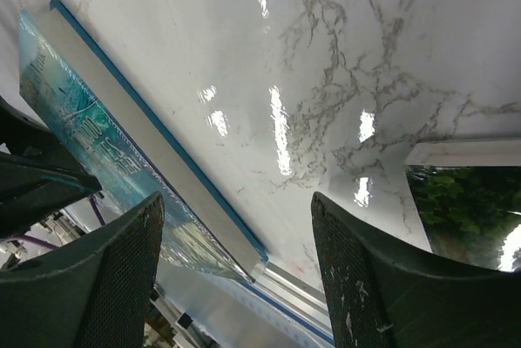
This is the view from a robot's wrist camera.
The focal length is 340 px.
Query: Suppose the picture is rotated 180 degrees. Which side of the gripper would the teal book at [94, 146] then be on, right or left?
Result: right
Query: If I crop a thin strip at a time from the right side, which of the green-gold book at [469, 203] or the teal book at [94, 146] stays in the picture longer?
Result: the teal book
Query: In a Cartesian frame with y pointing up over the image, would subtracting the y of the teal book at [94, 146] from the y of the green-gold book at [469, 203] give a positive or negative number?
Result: negative
